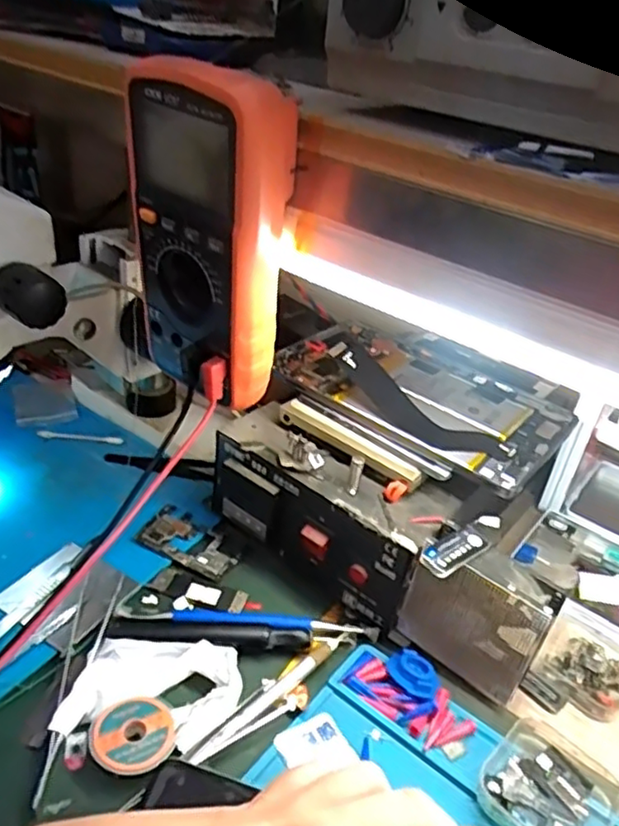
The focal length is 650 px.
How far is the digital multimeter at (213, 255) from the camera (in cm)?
35.9
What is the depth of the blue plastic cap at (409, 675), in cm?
40.2
